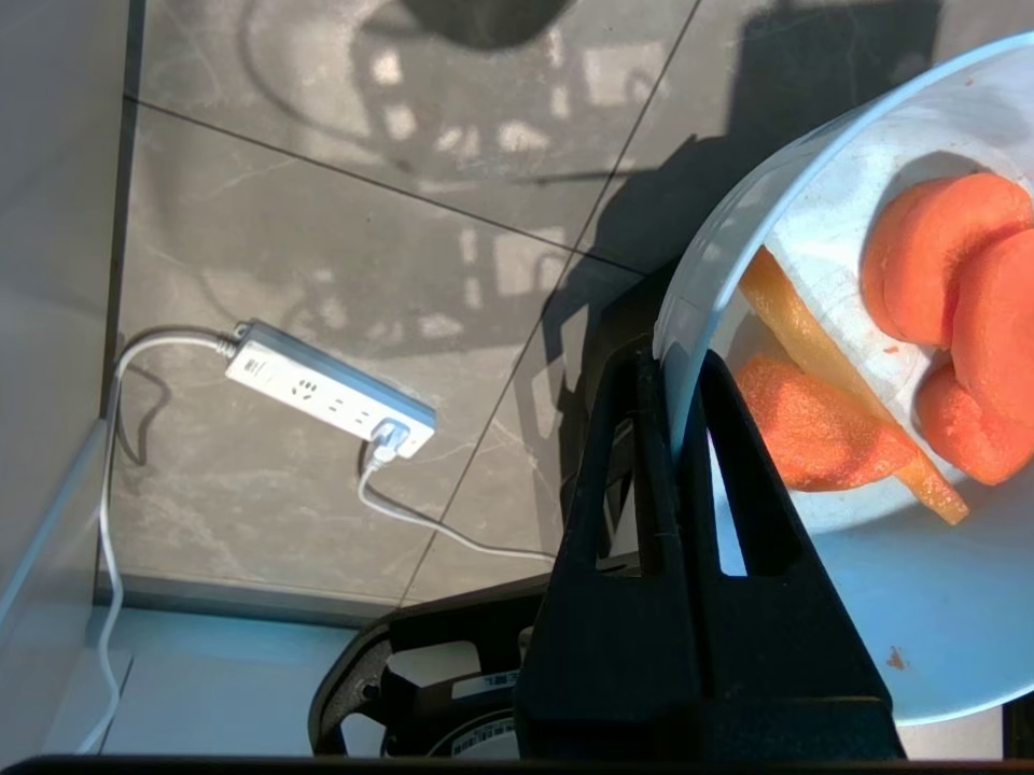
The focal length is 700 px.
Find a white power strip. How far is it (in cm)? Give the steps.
Location: (279, 364)
Opposite edges: (238, 346), (430, 435)
Span in pixels = sqrt((430 - 238)^2 + (435 - 346)^2) = 212 px
Real span ≈ 20.3 cm
Distance = focal length * real span / span in pixels = 700 * 20.3 / 212 = 67.0 cm
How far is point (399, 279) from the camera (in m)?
0.656
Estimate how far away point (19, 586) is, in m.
0.475
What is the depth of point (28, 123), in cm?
31.9
